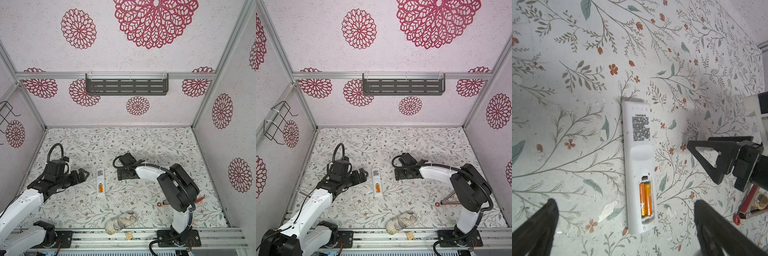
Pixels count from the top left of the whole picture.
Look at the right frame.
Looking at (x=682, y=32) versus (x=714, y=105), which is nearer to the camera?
(x=682, y=32)

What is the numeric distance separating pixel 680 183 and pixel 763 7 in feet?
2.190

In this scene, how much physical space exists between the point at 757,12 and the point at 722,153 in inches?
24.55

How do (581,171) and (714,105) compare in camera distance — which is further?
(714,105)

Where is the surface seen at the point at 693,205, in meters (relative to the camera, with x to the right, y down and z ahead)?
(0.108, 0.150, 0.310)

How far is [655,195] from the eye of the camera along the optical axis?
0.738 feet

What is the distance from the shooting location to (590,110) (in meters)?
0.194

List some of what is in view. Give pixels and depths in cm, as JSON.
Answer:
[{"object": "batteries", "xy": [644, 198], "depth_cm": 21.6}]

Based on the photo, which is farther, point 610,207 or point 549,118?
point 610,207

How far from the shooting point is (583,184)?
0.592 feet

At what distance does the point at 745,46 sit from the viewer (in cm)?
57.6

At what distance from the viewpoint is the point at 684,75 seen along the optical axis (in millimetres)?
331

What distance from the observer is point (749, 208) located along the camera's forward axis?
43.0 centimetres

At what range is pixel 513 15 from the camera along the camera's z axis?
0.489 feet

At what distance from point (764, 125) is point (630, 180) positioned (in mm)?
220

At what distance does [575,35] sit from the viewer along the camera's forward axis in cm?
19.0

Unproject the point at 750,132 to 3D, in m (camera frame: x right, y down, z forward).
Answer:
(0.378, 0.014, 0.528)

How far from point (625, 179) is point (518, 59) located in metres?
0.197
